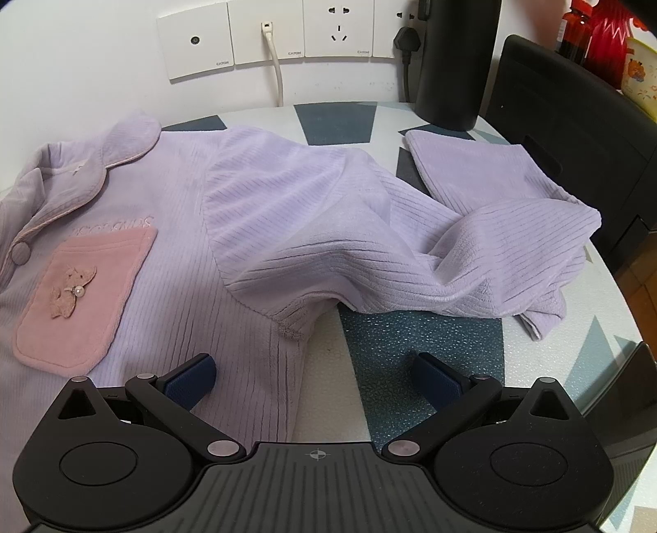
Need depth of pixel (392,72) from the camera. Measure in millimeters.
Its depth is about 332 mm.

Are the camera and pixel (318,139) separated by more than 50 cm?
No

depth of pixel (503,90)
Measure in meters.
0.296 m from the camera.

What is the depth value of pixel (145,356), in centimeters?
The depth is 14.7 cm.

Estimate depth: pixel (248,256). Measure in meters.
Its depth is about 0.185 m.

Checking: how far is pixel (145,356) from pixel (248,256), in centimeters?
8.5 cm or so.

